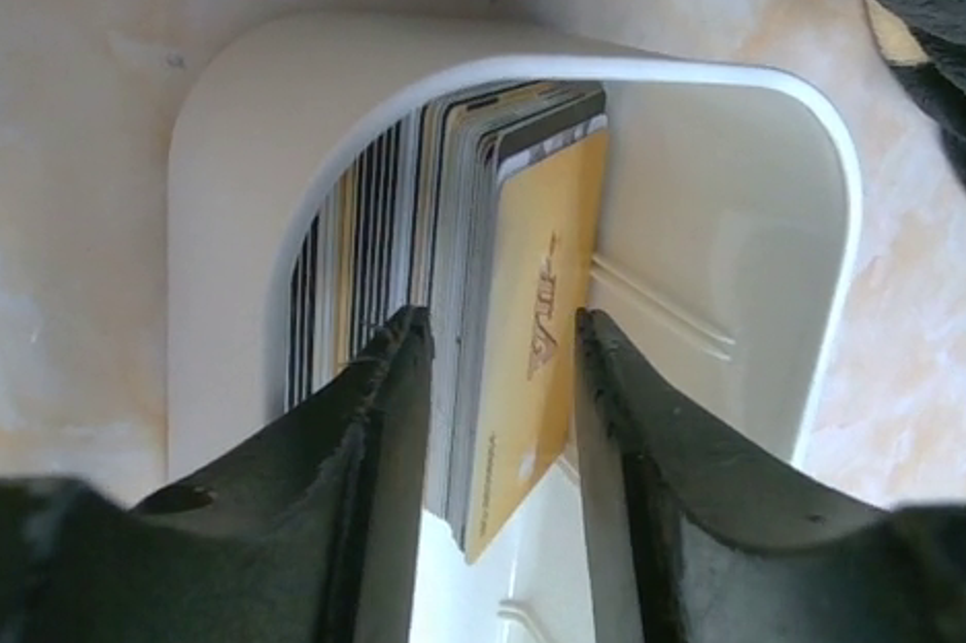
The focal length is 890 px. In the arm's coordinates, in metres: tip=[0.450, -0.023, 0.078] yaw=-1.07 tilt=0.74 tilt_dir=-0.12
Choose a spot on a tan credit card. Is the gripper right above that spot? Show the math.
Tan credit card: pixel (548, 194)
Going straight down, the gripper lands at: (448, 291)
Gap right in the picture ≈ 0.025 m
Gap up in the picture ≈ 0.015 m
Picture right, in the arm's axes = (cos(yaw), sin(yaw)) = (cos(-1.07), sin(-1.07)) = (0.480, -0.877)
Picture up, in the arm's axes = (-sin(yaw), cos(yaw)) = (0.877, 0.480)
Move = gap right × picture right + gap up × picture up = 0.025 × (0.480, -0.877) + 0.015 × (0.877, 0.480) = (0.025, -0.015) m
New position = tip + move = (0.450, -0.023) + (0.025, -0.015) = (0.475, -0.038) m
Distance to move = √(0.025² + (-0.015)²) = 0.029 m
Lined up (within 0.02 m)? 0.029 ≥ 0.02, so no
